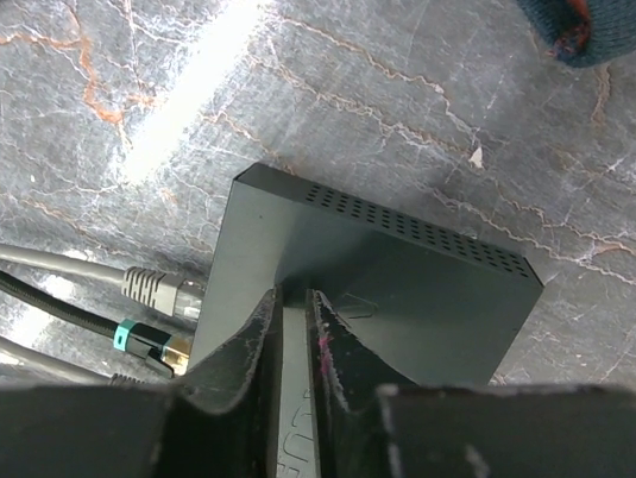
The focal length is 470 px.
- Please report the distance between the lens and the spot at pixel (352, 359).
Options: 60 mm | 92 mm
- 92 mm
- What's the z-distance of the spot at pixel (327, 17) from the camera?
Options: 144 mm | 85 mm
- 144 mm
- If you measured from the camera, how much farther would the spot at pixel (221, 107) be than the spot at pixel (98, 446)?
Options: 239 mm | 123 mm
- 123 mm
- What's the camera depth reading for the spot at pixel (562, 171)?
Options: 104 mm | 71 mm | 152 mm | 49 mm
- 152 mm
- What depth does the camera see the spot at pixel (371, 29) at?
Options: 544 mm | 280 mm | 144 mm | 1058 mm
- 144 mm
